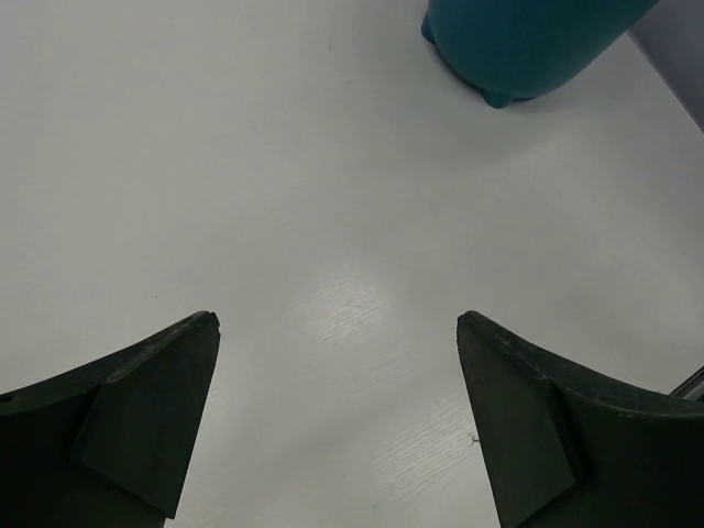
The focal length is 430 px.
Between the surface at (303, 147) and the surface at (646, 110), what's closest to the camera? The surface at (303, 147).
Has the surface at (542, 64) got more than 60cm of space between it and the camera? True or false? False.
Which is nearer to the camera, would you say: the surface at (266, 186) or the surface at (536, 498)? The surface at (536, 498).
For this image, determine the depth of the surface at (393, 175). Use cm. 44.7cm.
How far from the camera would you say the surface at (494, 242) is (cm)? 45.1cm.
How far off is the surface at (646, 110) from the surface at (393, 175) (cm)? 40.3cm.
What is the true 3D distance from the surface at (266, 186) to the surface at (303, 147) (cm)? 5.8cm.
